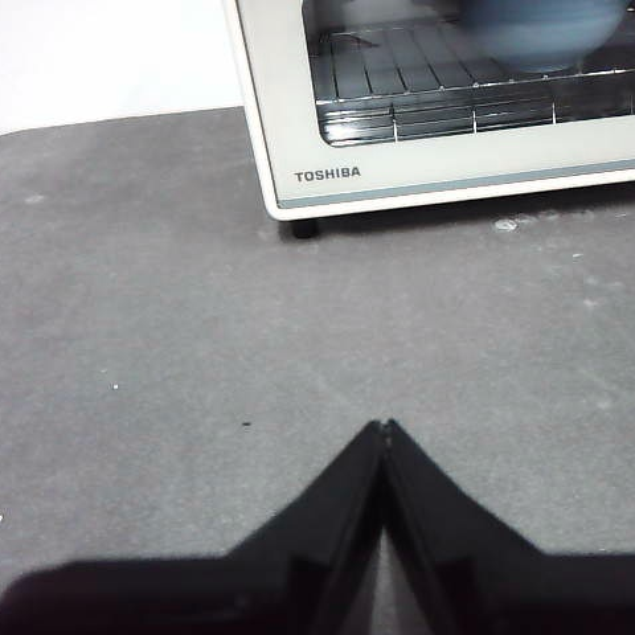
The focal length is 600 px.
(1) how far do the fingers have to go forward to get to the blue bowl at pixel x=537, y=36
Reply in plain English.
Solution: Moving straight along its axis, the tool tip reaches the level of the blue bowl at pixel x=537, y=36 after 11.5 inches.
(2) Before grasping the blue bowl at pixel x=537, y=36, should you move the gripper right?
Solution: yes
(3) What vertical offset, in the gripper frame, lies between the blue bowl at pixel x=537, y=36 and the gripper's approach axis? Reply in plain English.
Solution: In the gripper's frame, the blue bowl at pixel x=537, y=36 sits relative to its pointing line, up or down, at 4.0 inches up.
